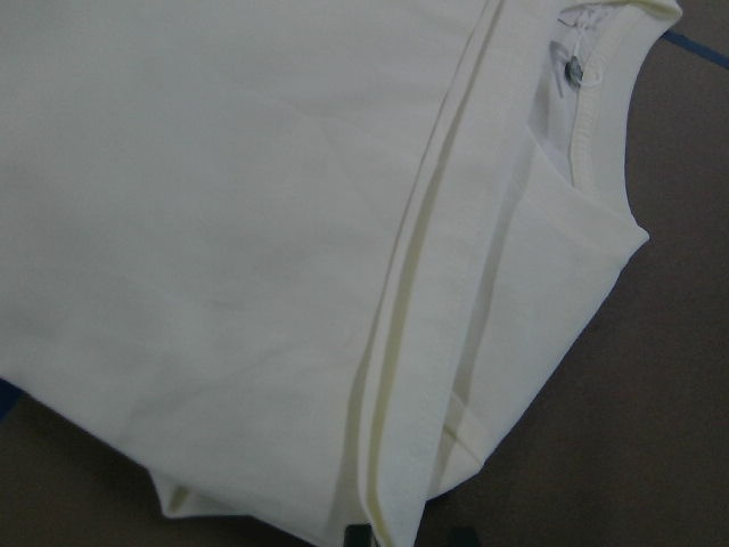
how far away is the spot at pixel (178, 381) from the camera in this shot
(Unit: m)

0.171 meters

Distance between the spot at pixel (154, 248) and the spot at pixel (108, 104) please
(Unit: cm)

6.7 centimeters

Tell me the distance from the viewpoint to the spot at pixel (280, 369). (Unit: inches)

7.1 inches

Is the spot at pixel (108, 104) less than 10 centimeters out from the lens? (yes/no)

no

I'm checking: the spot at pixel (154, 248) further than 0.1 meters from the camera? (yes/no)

yes

